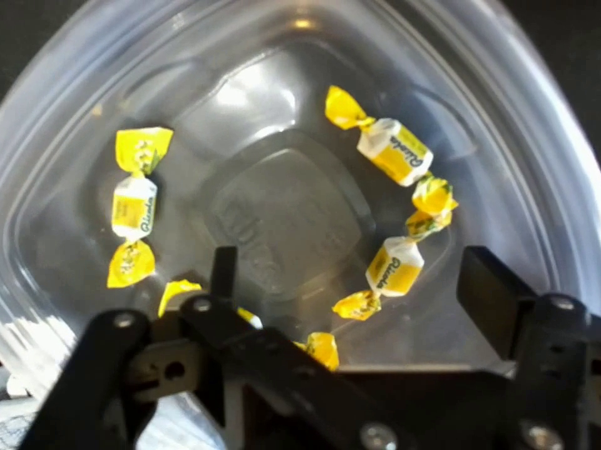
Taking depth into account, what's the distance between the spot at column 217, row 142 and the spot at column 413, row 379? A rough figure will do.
about 4 in

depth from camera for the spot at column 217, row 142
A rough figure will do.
about 7 in

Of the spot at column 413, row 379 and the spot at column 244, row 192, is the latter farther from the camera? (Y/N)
Y

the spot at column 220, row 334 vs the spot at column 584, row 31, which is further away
the spot at column 584, row 31

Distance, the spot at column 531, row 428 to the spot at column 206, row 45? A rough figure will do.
about 5 in

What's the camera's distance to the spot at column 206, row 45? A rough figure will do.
about 6 in

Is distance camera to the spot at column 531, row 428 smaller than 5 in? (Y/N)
Y

